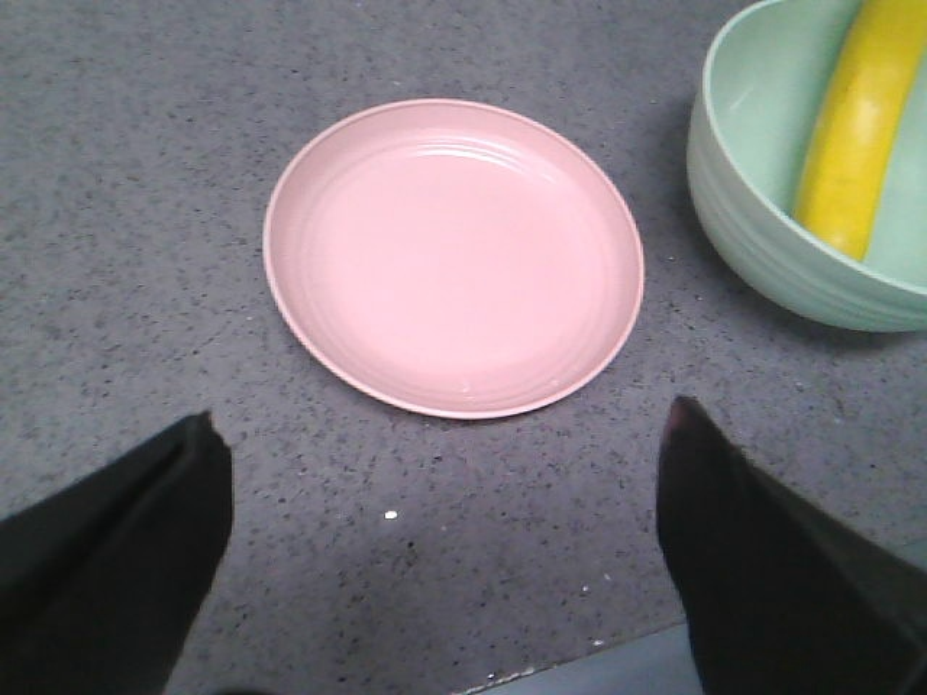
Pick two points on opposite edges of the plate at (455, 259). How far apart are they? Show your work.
Actual size ≈ 19.3 cm
Edge pixels: (264, 259), (642, 259)
Size in pixels = 642 − 264 = 378 px
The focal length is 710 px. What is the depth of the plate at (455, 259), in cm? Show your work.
Distance from the camera = focal length × actual size / size in pixels = 710 × 19.3 / 378 = 36.3 cm
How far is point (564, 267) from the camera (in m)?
0.391
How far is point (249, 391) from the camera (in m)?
0.340
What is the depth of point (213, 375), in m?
0.342
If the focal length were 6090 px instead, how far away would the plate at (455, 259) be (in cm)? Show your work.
Distance from the camera = focal length × actual size / size in pixels = 6090 × 19.3 / 378 = 310.9 cm
